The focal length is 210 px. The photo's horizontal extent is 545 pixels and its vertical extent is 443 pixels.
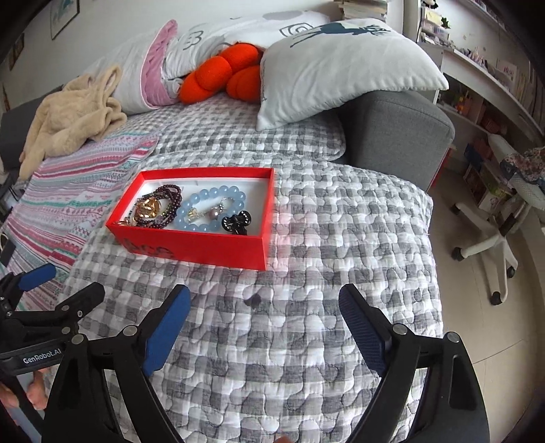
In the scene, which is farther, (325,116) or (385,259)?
(325,116)

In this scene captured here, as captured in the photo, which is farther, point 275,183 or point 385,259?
point 275,183

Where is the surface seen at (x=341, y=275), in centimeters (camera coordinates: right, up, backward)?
(7.7, -4.6, -20.1)

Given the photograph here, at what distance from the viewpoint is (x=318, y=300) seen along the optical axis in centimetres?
18.6

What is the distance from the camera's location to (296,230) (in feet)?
0.784

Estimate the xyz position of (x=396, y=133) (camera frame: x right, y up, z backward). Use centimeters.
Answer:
(22.0, 16.3, -27.6)

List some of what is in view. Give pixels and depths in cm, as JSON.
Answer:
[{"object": "quilt", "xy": [307, 341], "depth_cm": 16.3}, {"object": "red jewelry box", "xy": [204, 245], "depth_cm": 18.5}]

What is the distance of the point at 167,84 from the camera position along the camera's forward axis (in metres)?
0.615

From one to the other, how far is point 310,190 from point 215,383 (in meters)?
0.253

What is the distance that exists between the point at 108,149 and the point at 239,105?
0.449 m

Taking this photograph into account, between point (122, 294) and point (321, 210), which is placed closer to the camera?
point (122, 294)

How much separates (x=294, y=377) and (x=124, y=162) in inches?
21.58

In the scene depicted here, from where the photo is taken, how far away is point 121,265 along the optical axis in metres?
0.215

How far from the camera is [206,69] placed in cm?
50.5

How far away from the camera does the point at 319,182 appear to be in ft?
0.944

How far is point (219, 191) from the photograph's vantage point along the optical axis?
0.225 m

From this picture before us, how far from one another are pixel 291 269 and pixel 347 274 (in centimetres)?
5.9

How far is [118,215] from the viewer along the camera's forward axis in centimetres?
20.2
